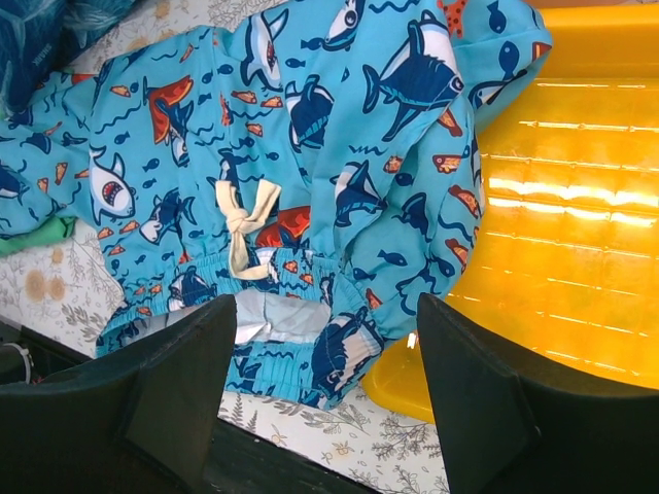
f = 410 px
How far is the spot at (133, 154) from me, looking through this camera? 38.6 centimetres.
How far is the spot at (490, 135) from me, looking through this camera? 28.9 centimetres.
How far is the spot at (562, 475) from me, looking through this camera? 6.1 centimetres.
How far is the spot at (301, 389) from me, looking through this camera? 30.5 centimetres.
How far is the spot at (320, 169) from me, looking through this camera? 27.6 centimetres.
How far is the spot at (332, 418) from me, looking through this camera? 34.0 centimetres.
